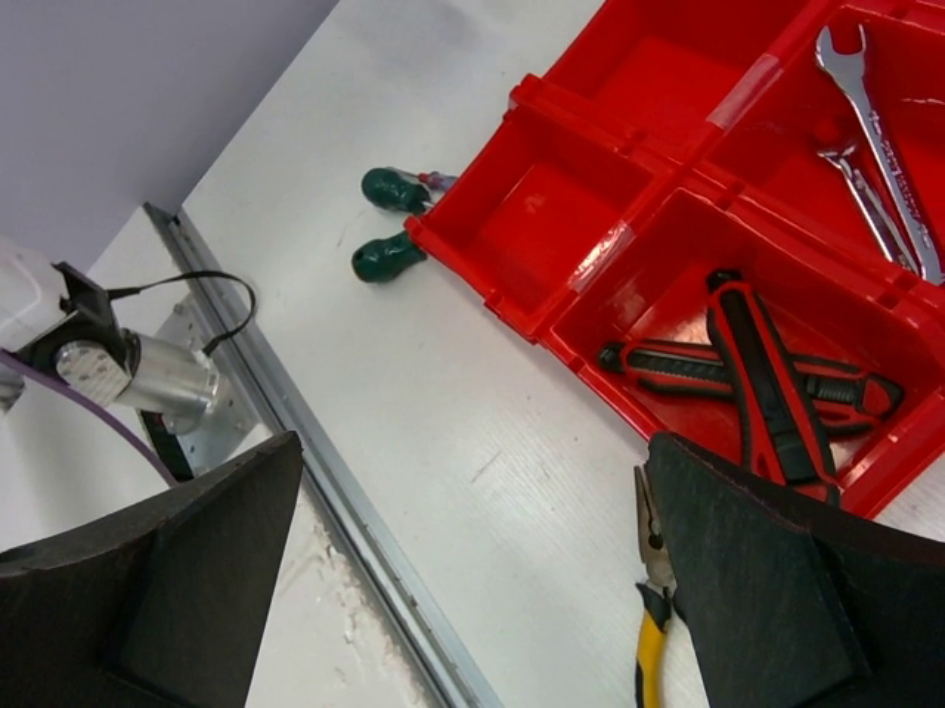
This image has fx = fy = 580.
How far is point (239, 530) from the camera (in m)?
0.111
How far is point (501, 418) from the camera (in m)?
0.404
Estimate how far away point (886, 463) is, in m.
0.259
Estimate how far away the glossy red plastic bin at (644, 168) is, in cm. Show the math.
Real span ≈ 24.3 cm
Edge pixels: (437, 258), (882, 258)
Span in pixels = 882 - 437 = 445 px
Depth = focal length × real span / span in pixels = 580 × 24.3 / 445 = 31.7 cm
